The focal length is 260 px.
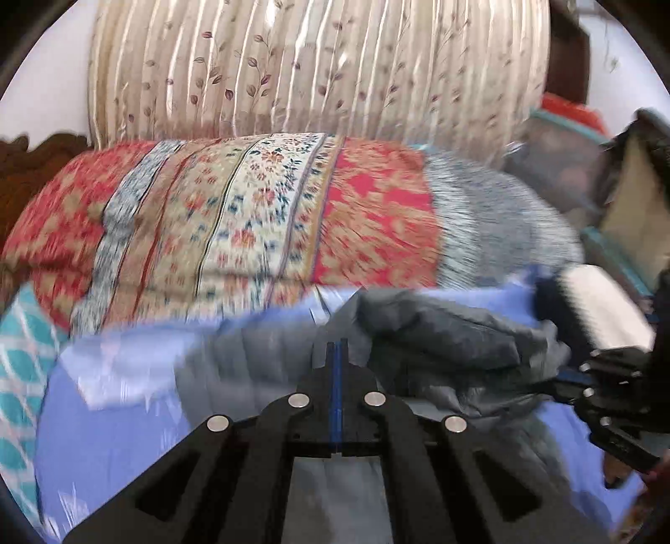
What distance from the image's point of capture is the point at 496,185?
56.5cm

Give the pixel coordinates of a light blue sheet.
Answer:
[109,422]

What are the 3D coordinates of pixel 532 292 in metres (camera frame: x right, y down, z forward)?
(0.433, 0.018, 0.446)

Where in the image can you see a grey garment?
(452, 334)

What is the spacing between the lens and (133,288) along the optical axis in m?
0.382

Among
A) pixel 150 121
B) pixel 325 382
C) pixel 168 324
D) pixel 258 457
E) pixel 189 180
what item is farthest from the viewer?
pixel 150 121

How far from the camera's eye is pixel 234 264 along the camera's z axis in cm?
40.1

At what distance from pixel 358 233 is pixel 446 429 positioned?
16.06 inches

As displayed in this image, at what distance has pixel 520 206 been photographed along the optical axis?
1.720 feet

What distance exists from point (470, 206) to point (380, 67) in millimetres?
736

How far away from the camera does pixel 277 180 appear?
449 mm

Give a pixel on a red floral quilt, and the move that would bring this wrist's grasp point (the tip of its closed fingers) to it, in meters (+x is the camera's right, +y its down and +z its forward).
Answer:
(251,217), offset (-0.147, -0.152, 0.297)

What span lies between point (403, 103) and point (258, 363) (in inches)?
43.49

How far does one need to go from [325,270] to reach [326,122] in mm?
799

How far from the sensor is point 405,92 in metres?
0.833

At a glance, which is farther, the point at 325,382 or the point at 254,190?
the point at 254,190

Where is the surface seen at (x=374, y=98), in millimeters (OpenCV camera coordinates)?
(161, -762, 849)

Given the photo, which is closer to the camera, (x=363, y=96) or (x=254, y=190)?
(x=254, y=190)

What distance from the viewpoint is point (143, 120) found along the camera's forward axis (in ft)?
2.297

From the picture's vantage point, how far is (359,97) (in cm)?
84.3
